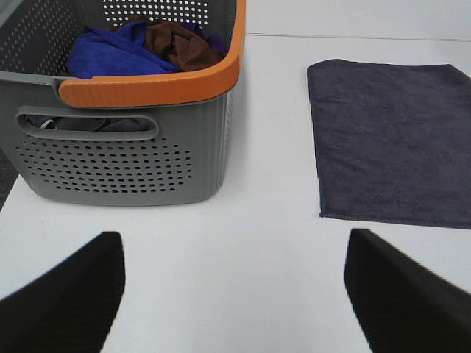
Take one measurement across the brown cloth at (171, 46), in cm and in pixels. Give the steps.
Physical span ~ 5.9 cm
Edge pixels: (164, 59), (183, 28)
Span in the image = sqrt((183 - 164)**2 + (59 - 28)**2) = 36 px
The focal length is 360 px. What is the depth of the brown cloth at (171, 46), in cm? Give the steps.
Depth = focal length * physical span / span in the image = 360 * 5.9 / 36 = 59.0 cm
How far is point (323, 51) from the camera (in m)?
0.678
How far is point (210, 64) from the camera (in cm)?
48.7
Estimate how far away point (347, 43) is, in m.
0.701
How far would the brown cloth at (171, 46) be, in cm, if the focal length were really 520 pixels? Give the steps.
Depth = focal length * physical span / span in the image = 520 * 5.9 / 36 = 85.2 cm
